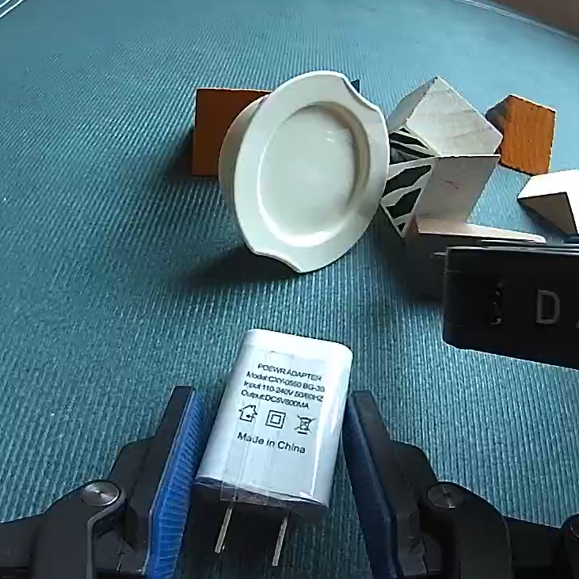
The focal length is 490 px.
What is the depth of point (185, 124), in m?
0.217
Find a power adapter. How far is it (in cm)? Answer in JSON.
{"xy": [270, 455], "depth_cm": 10.0}
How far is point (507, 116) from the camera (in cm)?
22.8
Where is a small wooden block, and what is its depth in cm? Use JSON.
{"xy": [526, 125], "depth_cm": 22.6}
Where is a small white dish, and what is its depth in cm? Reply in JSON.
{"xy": [306, 154], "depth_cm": 15.0}
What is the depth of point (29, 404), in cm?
12.1
